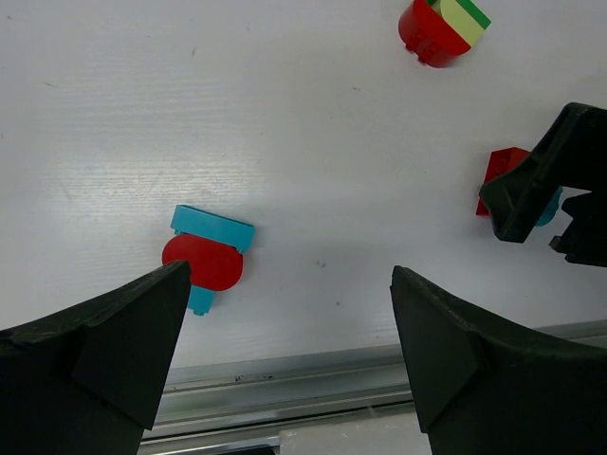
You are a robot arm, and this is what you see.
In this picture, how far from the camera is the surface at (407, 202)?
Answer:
~34.6 cm
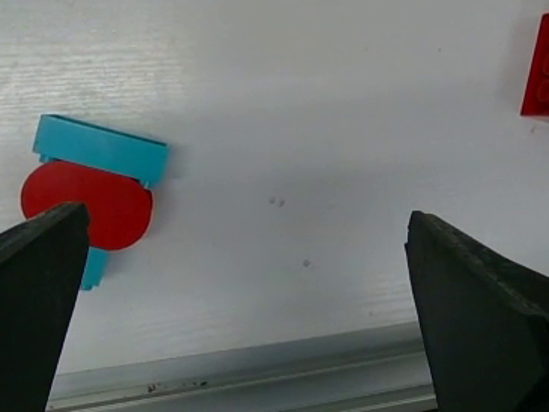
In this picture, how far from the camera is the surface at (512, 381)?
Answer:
~8.8 cm
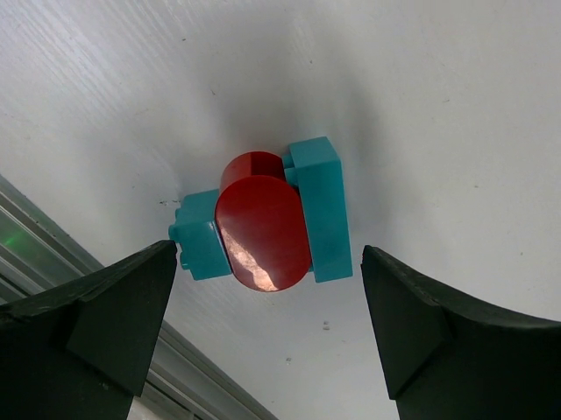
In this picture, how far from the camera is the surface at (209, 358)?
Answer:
~23.8 cm
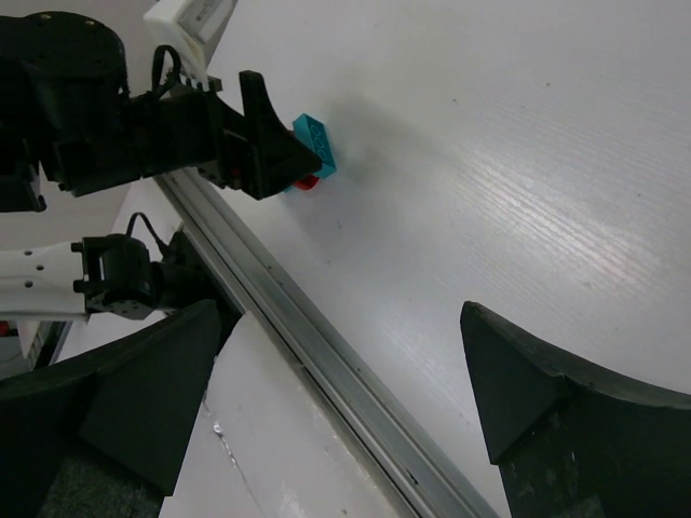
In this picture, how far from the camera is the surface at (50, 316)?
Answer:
~43.4 cm
